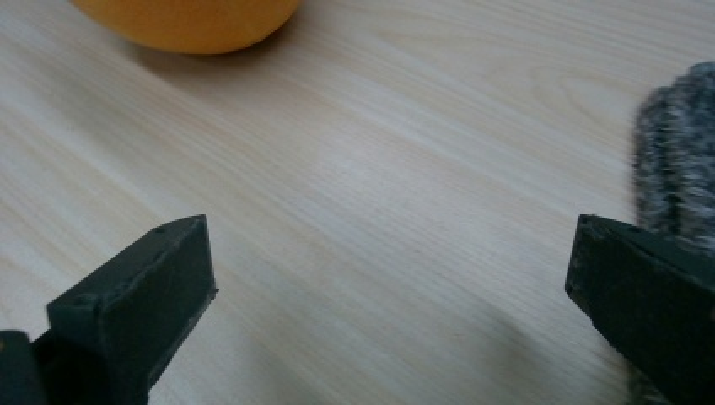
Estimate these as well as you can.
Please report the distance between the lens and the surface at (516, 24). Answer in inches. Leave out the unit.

7.4

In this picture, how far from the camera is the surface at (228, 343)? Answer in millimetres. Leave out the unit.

108

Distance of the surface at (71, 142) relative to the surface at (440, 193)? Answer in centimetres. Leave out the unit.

15.2

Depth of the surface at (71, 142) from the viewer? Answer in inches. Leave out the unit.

6.0

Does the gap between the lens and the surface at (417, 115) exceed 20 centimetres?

no

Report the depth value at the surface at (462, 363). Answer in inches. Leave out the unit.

4.1

